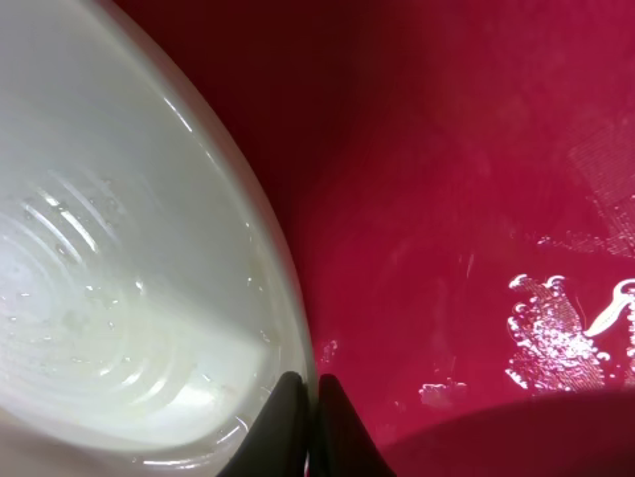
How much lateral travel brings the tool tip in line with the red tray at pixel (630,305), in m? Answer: 0.061 m right, roughly.
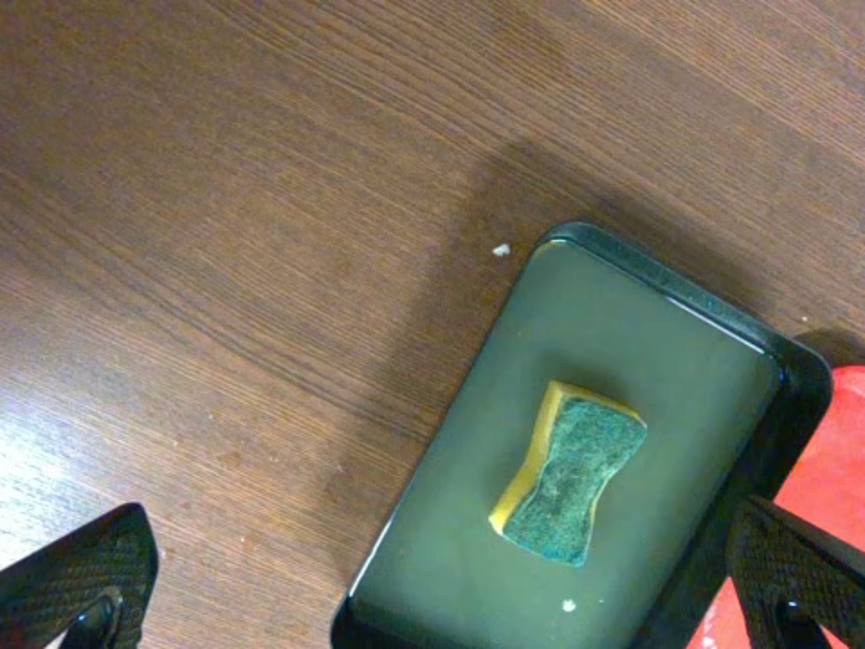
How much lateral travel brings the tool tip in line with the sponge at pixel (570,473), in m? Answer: 0.069 m right, roughly.
